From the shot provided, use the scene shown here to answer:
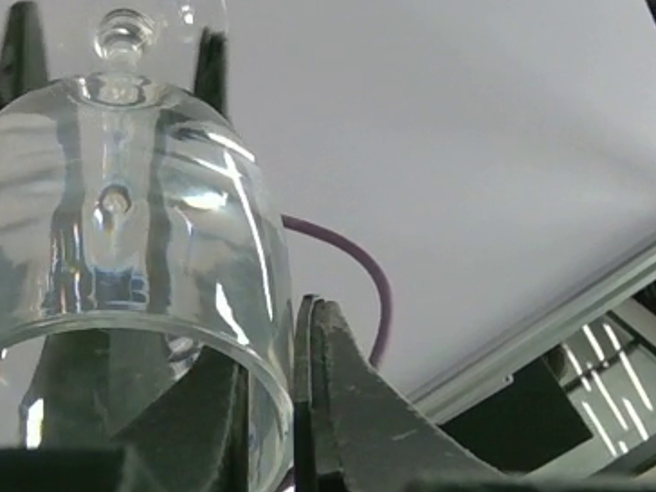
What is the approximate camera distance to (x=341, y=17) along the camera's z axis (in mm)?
716

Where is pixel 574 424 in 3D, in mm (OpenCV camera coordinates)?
(300, 218, 982)

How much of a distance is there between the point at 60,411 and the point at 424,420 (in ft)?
0.246

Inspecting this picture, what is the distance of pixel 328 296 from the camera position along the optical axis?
2.714ft

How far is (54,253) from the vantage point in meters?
0.131

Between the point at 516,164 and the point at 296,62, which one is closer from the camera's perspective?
the point at 296,62

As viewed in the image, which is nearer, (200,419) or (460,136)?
(200,419)

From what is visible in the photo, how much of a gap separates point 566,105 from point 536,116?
34 millimetres

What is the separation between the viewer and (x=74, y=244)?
0.435ft

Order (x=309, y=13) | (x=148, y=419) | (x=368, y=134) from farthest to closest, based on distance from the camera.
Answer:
(x=368, y=134), (x=309, y=13), (x=148, y=419)

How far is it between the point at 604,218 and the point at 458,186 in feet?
0.582

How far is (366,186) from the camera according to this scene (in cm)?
78.8

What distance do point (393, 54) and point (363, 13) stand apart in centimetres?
5.0

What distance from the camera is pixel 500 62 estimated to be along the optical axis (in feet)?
2.510

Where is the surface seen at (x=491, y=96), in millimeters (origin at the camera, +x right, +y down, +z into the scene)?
(160, -149, 778)

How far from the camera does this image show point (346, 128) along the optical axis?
0.759 m

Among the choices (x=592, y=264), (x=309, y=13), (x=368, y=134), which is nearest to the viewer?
(x=309, y=13)

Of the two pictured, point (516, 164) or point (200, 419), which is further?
point (516, 164)

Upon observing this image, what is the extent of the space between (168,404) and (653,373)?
17.367 feet

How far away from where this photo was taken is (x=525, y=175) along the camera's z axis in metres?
0.821

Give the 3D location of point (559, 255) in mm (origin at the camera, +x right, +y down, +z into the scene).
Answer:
(252, 9, 869)

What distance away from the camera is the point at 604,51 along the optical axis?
78.5cm

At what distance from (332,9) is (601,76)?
288 millimetres
